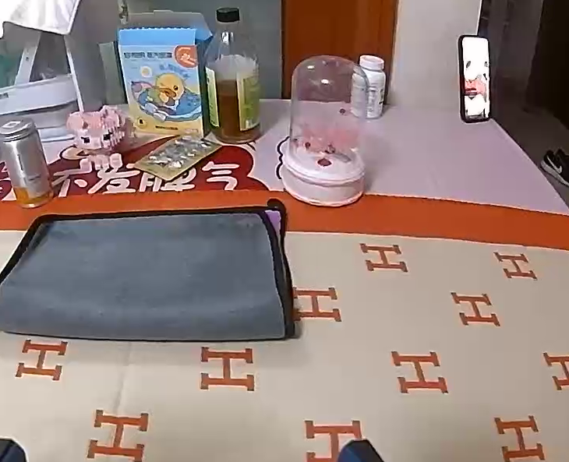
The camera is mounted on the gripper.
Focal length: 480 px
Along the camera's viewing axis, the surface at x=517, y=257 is 22 inches out.
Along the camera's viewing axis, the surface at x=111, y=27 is 29 inches out.
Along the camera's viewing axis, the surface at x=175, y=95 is 27 inches out.
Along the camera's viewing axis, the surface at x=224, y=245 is 20 inches out.
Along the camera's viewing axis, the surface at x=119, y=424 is 14 inches out.
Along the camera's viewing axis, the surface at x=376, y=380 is 16 inches out.
